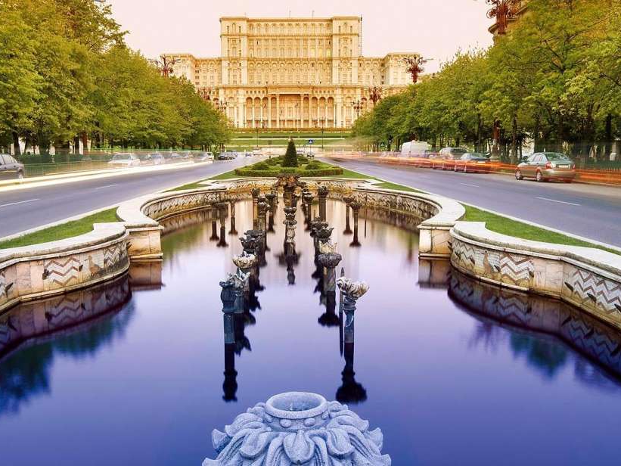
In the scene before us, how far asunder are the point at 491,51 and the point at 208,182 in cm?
2797

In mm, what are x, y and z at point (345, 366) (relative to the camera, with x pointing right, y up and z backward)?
(443, -1712, -7278)

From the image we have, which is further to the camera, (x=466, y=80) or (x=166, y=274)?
(x=466, y=80)

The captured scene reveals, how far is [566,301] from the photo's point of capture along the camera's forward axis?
972 cm

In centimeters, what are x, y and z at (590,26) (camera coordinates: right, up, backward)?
(1707, 1263, -3503)

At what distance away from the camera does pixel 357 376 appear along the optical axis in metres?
7.03

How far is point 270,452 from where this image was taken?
11.8 ft

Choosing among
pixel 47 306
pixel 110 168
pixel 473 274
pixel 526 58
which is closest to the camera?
pixel 47 306

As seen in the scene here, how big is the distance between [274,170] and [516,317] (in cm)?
2622

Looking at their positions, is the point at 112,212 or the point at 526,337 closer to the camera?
the point at 526,337

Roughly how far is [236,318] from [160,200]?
1241 cm

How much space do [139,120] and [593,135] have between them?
139ft

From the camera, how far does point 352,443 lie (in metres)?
3.82

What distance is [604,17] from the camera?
115 feet

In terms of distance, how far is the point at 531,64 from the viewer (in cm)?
3892

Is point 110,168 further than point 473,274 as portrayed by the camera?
Yes

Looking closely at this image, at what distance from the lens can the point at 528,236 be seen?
11.8 metres

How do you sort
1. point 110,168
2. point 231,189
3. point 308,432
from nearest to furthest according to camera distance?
point 308,432 < point 231,189 < point 110,168

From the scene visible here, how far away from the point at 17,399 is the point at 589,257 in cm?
831

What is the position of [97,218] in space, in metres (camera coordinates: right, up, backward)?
(-5.61, 0.39, -14.84)

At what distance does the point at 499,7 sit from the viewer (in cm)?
6558

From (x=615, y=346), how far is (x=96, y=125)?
50552 millimetres

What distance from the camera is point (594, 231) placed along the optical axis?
13359 mm
